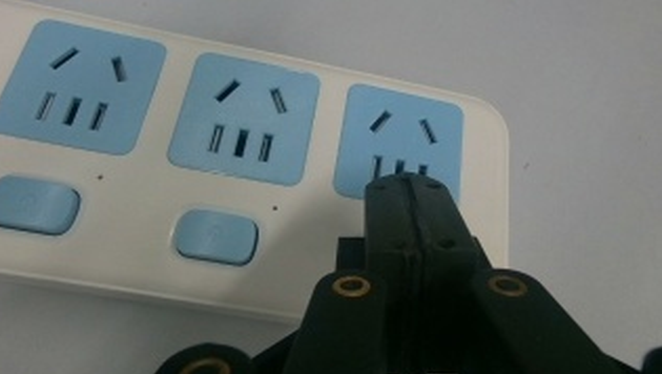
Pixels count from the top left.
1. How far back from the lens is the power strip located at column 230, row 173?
11.6 cm
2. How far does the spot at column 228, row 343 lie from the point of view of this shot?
12.9 cm
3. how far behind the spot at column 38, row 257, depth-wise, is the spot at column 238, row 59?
2.1 cm
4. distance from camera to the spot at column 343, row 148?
12.2 cm
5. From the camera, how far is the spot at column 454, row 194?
12.2 cm
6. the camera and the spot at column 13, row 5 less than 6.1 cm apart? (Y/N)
N
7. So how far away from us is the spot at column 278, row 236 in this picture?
11.3 cm
